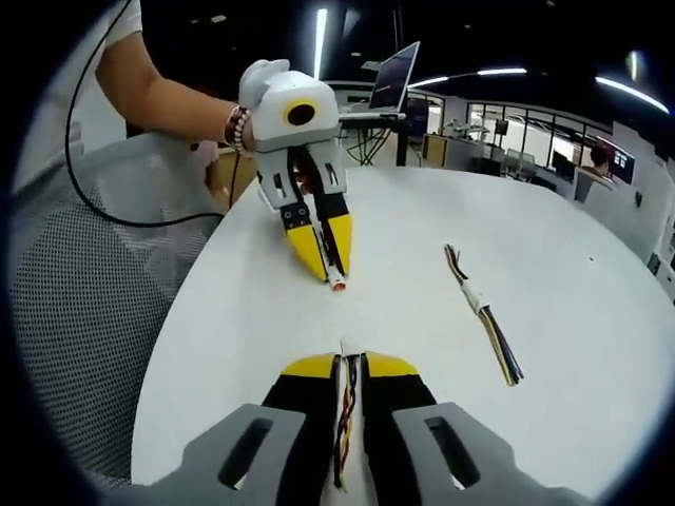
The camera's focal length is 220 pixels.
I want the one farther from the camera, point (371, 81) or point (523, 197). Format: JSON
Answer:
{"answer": "point (371, 81)"}
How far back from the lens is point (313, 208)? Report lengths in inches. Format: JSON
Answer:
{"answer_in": 12.5}
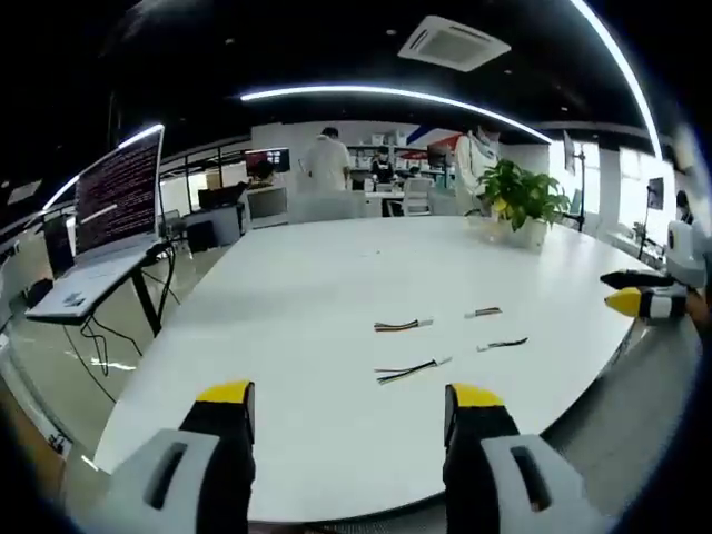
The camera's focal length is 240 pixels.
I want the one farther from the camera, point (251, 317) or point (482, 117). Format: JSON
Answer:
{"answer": "point (482, 117)"}
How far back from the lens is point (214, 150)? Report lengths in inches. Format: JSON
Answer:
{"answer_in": 176.9}
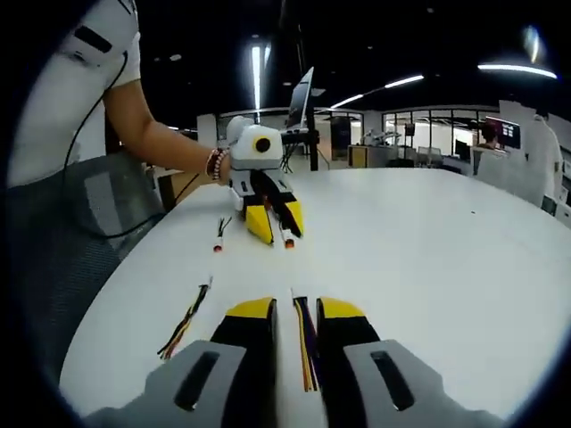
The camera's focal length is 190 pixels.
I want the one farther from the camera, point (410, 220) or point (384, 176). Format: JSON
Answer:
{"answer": "point (384, 176)"}
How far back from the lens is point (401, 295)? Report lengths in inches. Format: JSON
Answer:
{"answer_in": 4.7}
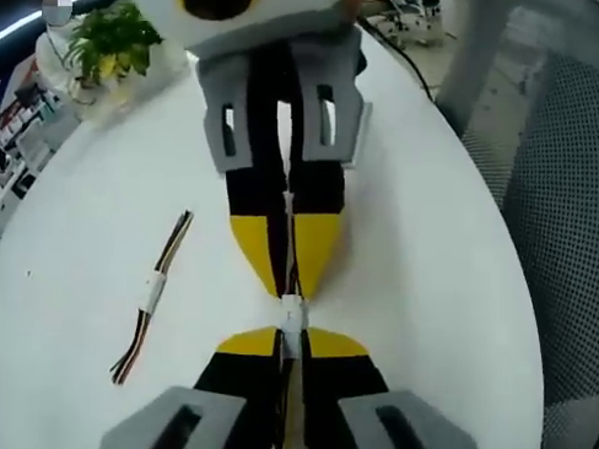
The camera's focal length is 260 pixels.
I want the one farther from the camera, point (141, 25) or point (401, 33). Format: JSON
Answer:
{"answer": "point (401, 33)"}
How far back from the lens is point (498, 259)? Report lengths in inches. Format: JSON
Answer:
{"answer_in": 4.9}
